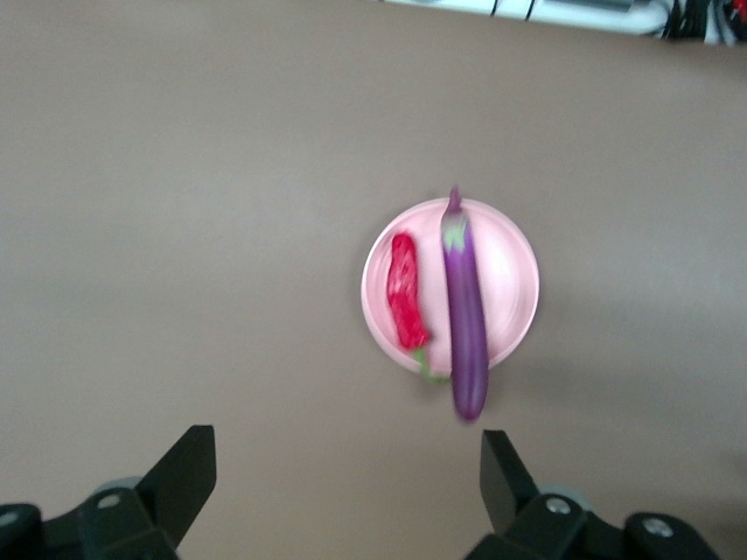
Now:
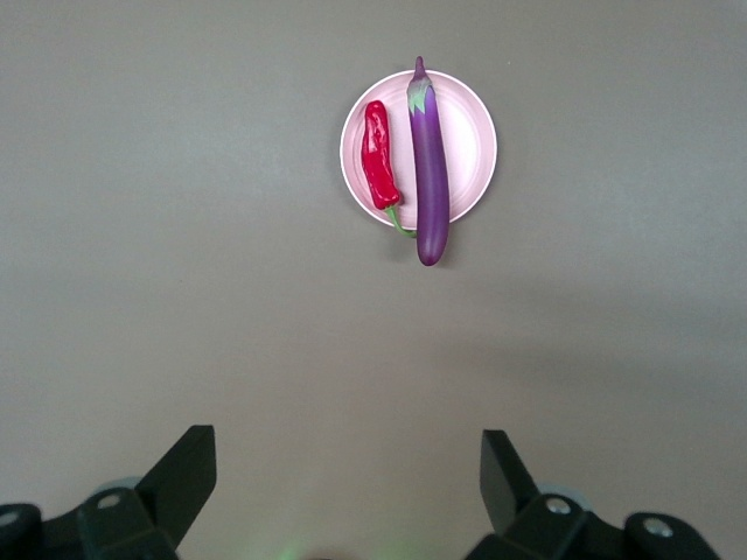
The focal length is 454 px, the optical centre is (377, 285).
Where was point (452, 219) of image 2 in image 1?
[491, 365]
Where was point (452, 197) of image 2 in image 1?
[489, 339]
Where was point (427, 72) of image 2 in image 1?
[463, 202]
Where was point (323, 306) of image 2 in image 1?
[338, 449]
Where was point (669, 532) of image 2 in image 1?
on the gripper
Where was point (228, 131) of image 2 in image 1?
[240, 253]
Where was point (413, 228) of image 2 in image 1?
[445, 370]
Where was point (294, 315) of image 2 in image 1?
[305, 458]
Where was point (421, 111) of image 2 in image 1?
[457, 250]
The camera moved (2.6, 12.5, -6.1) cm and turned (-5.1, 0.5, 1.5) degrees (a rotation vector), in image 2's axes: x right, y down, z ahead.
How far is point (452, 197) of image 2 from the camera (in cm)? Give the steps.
Same point in image 1: (489, 339)
Lens distortion: small
Corrected for the turn = (489, 339) rotated by (5.1, -0.5, -1.5) degrees = (485, 295)
Shift in y = 295 - 197 = 98 px
Pixels from centre = 295 - 285 = 10 px
Depth = (focal length · move down - pixels from centre · move ahead) / shift = (454 · 12.5 - 10 · (-6.1)) / 98 = (5675 - (-61)) / 98 = 5736 / 98 = 58.5 cm
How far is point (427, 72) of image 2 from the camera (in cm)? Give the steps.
Same point in image 1: (463, 202)
Lens distortion: small
Corrected for the turn = (463, 202) rotated by (5.1, -0.5, -1.5) degrees = (458, 157)
Shift in y = 157 - 72 = 85 px
Pixels from centre = 157 - 285 = -128 px
Depth = (focal length · move down - pixels from centre · move ahead) / shift = (454 · 12.5 - (-128) · (-6.1)) / 85 = (5675 - 780.8) / 85 = 4894.2 / 85 = 57.6 cm
